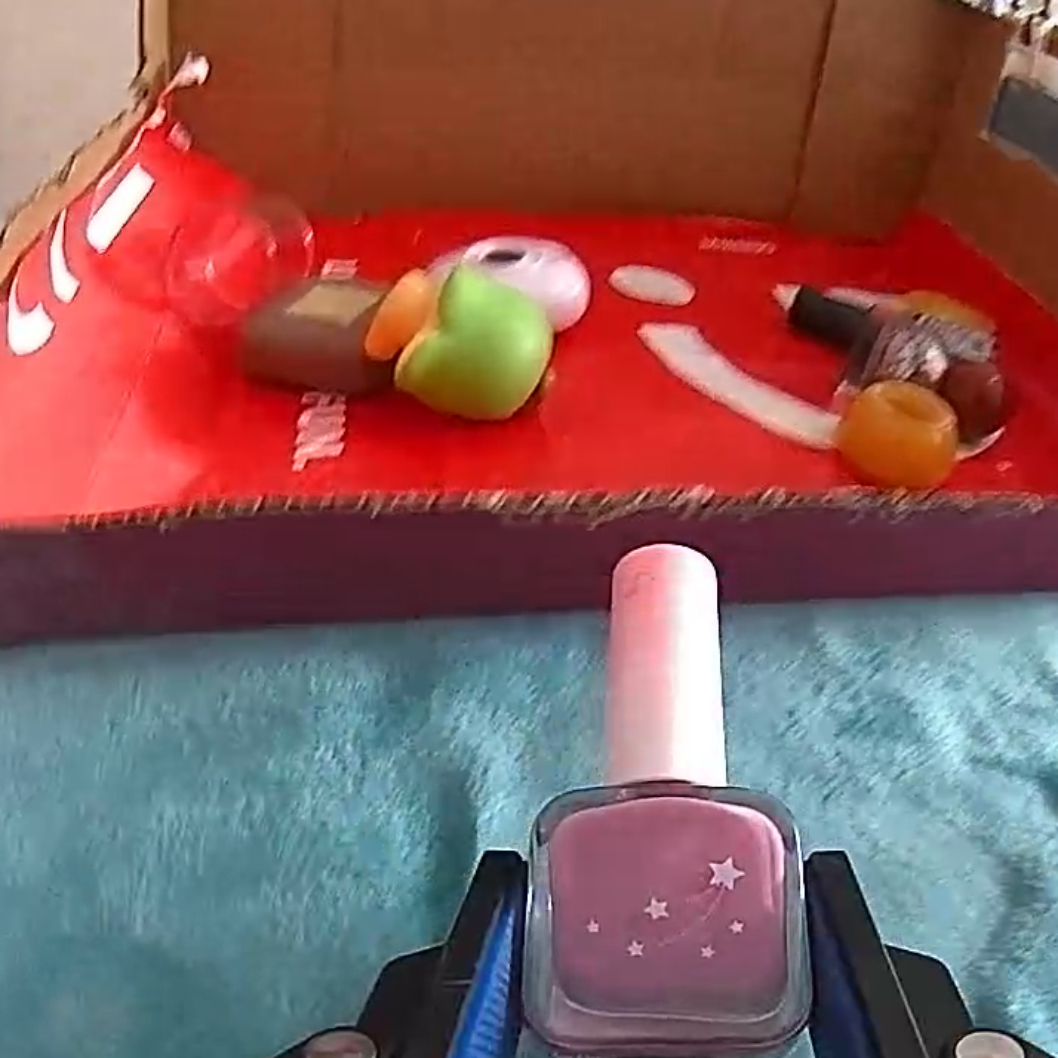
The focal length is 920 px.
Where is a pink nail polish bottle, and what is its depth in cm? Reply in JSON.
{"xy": [664, 932], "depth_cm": 10.5}
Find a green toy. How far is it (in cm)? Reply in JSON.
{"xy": [479, 347], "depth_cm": 22.2}
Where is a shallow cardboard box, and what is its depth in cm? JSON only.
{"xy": [580, 569], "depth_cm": 18.4}
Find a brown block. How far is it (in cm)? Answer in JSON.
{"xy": [320, 337], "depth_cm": 23.5}
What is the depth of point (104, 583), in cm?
15.4
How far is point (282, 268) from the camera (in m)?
0.27
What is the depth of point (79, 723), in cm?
15.5
